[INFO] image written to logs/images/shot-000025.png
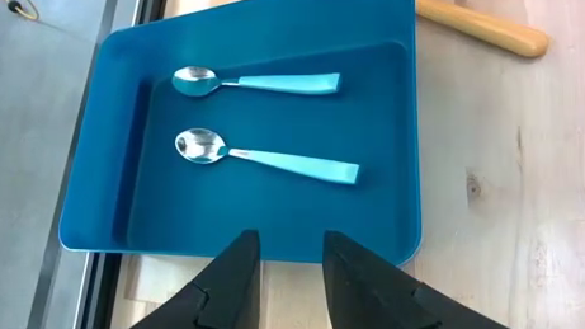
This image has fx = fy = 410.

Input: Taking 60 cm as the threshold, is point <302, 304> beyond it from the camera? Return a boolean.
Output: false
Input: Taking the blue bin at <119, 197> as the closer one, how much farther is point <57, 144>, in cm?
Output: 131.9 cm
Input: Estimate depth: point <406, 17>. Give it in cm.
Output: 29.0 cm
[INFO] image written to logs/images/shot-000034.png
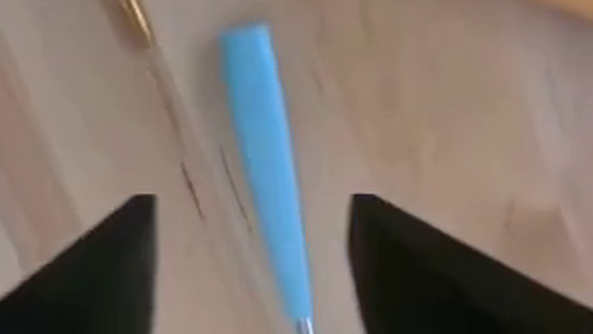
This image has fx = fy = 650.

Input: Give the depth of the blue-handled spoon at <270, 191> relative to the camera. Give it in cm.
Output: 18.8 cm
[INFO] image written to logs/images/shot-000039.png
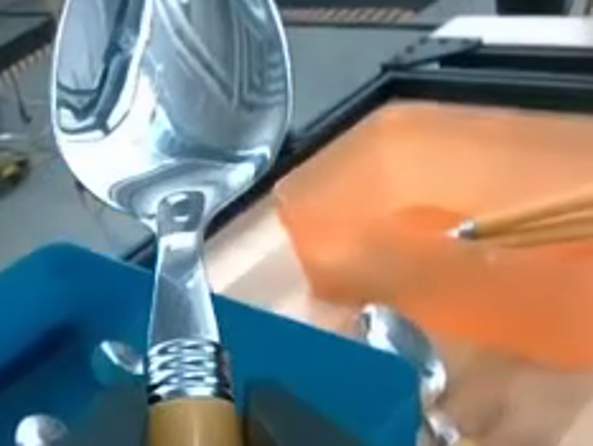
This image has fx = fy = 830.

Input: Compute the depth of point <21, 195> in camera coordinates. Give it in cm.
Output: 273.9 cm
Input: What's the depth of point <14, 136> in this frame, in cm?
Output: 314.6 cm
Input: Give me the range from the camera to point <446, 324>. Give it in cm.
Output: 45.0 cm
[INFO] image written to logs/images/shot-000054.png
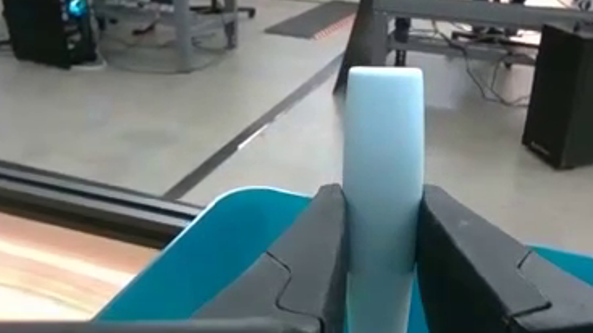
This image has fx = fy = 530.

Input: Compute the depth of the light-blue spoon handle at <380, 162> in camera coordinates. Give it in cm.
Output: 9.9 cm
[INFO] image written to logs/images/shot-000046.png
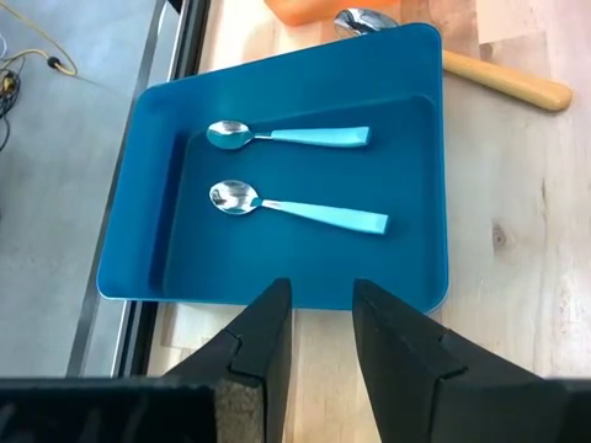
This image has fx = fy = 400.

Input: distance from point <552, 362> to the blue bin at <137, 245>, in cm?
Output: 30.8 cm
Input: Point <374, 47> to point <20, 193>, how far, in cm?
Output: 220.5 cm
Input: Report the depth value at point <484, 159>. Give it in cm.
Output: 28.1 cm
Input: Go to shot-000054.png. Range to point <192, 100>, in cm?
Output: 276.1 cm
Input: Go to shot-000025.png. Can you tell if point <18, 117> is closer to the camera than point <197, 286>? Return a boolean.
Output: false
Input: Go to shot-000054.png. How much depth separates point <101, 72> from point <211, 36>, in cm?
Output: 59.8 cm
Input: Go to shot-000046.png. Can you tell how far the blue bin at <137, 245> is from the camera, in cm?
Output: 33.6 cm
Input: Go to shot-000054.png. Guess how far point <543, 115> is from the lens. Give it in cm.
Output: 208.3 cm
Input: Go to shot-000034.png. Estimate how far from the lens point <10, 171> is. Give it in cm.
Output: 19.3 cm
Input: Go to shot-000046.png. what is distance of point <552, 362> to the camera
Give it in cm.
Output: 23.0 cm
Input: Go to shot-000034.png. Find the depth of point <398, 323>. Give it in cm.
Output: 9.2 cm
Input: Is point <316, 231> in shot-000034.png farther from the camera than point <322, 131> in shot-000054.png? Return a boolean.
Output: false
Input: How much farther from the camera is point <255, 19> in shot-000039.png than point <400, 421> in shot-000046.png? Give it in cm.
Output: 6.4 cm
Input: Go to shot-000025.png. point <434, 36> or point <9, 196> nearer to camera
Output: point <434, 36>
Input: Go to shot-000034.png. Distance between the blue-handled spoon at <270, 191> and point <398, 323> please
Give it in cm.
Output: 9.9 cm
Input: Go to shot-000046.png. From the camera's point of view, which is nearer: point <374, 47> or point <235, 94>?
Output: point <374, 47>
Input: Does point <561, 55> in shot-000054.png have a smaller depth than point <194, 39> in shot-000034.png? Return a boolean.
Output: false
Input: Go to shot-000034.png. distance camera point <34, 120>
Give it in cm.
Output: 18.9 cm
